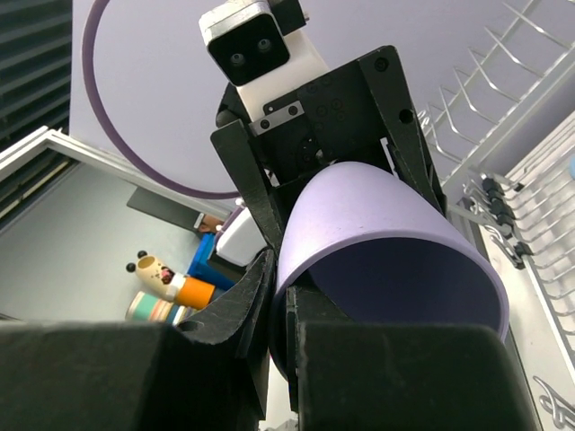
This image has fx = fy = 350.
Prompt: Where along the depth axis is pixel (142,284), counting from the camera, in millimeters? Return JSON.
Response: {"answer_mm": 2885}

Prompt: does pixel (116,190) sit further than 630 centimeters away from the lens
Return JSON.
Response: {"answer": false}

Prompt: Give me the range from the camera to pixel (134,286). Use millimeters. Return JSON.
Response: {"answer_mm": 2848}

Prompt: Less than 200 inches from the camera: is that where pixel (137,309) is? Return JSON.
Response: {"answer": true}

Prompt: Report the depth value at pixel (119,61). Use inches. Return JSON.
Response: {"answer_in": 26.8}

